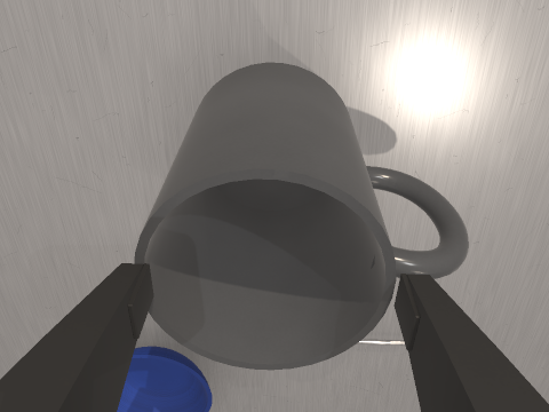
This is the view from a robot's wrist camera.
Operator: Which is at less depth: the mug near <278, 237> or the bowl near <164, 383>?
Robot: the mug
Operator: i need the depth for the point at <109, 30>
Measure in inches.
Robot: The camera is 7.8 inches from the point at <109, 30>.
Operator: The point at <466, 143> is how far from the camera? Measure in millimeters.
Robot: Estimated at 224 millimeters.
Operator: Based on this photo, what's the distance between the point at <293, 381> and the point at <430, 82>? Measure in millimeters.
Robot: Estimated: 217 millimeters.
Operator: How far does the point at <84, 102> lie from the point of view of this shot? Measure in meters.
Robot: Its depth is about 0.217 meters.
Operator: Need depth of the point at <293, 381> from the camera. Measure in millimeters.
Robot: It's 322 millimeters away.
